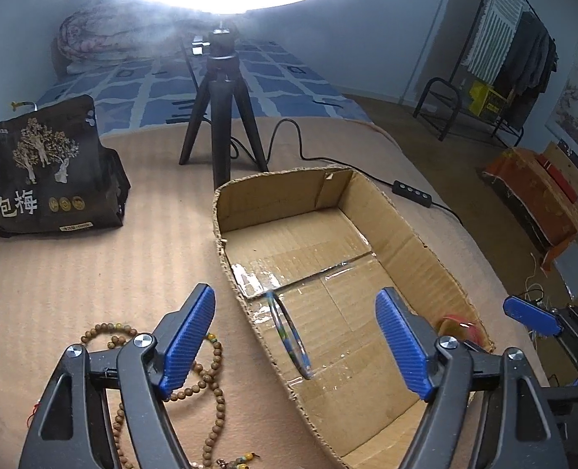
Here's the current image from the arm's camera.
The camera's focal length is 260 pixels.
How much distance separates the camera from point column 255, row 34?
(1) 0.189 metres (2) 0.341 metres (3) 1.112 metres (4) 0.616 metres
(3)
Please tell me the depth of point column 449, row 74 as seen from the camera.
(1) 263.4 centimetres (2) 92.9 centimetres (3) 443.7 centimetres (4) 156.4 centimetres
(4)
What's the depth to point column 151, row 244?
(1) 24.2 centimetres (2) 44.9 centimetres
(1)
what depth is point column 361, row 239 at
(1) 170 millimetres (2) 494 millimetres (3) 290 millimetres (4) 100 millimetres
(3)
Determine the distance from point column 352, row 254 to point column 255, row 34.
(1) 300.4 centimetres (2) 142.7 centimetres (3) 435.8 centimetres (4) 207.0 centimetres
(2)
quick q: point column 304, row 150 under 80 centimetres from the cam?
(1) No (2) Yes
(2)
